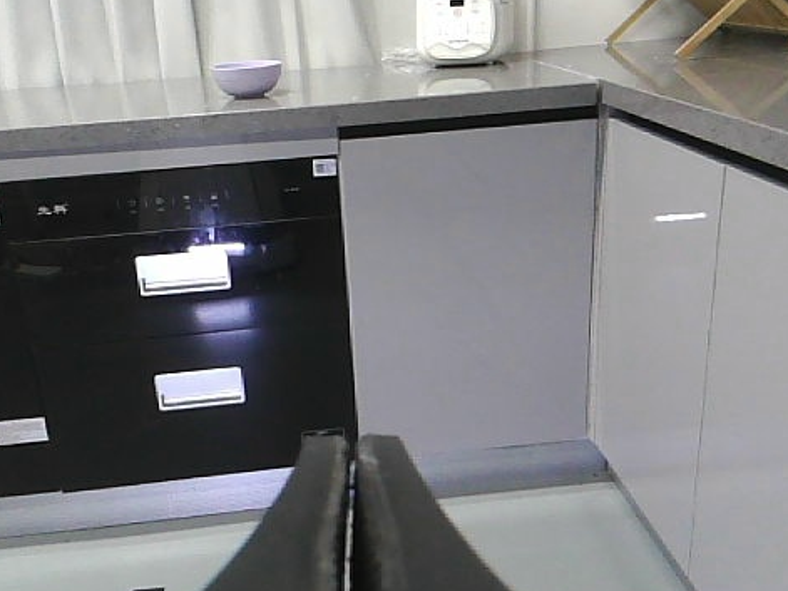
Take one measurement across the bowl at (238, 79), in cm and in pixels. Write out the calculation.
Actual span ~ 11.2 cm
Opposite edges: (214, 79), (276, 79)
Span in pixels = 276 - 214 = 62 px
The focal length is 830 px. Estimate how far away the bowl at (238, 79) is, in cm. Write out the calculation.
Distance = focal length * actual span / span in pixels = 830 * 11.2 / 62 = 149.9 cm
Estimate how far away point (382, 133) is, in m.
1.44
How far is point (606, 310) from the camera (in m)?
1.52
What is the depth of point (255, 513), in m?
1.72
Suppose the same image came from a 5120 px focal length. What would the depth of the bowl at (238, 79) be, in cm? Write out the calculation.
Distance = focal length * actual span / span in pixels = 5120 * 11.2 / 62 = 924.9 cm
